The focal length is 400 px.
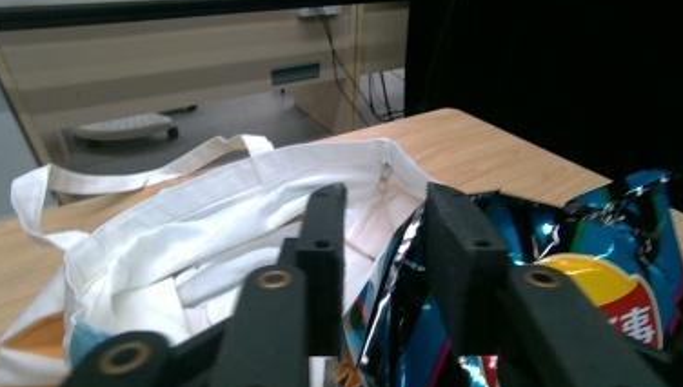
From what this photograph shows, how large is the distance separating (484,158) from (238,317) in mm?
466

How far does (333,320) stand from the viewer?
0.082 m

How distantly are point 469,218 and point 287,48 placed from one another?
4.507ft

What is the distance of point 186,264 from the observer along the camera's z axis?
1.030 ft

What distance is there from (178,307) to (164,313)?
0.035ft

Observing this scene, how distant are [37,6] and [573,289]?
118.6 cm

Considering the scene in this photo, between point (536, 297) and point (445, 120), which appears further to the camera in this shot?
point (445, 120)

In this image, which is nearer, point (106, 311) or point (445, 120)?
point (106, 311)

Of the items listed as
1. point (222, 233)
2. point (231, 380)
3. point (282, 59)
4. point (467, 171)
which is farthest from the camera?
point (282, 59)

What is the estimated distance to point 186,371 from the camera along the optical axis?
0.063 m

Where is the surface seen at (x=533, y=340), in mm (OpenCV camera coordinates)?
(29, 23, 60)

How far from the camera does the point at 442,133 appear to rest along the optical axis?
21.86 inches

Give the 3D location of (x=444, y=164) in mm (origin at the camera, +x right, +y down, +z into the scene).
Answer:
(130, -37, 497)

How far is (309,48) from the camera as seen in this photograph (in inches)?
54.54

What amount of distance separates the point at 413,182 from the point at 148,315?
0.245 metres

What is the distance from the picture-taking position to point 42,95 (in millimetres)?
1077

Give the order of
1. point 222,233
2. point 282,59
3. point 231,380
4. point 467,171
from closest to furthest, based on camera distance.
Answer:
point 231,380 → point 222,233 → point 467,171 → point 282,59

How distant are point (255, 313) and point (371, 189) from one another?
13.49 inches

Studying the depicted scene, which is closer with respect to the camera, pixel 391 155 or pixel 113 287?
pixel 113 287

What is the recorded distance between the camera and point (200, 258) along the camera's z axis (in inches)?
12.60

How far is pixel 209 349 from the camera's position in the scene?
0.066 m

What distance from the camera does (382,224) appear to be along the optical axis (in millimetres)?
379

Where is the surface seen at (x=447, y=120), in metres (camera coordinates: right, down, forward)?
(0.156, -0.107, 0.577)
